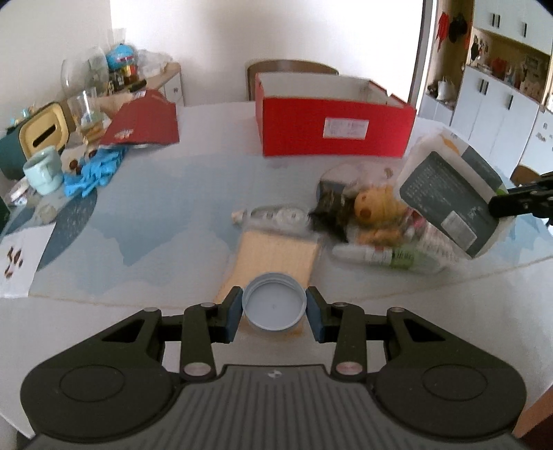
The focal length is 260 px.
**Question:** The spot at pixel (x=347, y=65) is how far from the camera?
**Answer:** ~1134 mm

**Question:** How far is the spot at pixel (x=371, y=172) from me, looking through this camera?
**Answer:** ~411 mm

**Question:** Please give distance of the spot at pixel (x=53, y=244) from the spot at pixel (x=371, y=172).
**Answer:** ~525 mm

**Question:** Please verify whether the lens is less than 4000 mm from the spot at pixel (x=474, y=134).
**Answer:** Yes

**Question:** Which one's further back, the spot at pixel (x=53, y=244) or the spot at pixel (x=447, y=97)?
**Answer:** The spot at pixel (x=447, y=97)

**Question:** Order the spot at pixel (x=452, y=125) and the spot at pixel (x=84, y=227) by distance to the camera: which is closest?
**Answer:** The spot at pixel (x=84, y=227)

**Question:** The spot at pixel (x=447, y=97) from the spot at pixel (x=347, y=65), distance?
**Answer:** ~2049 mm

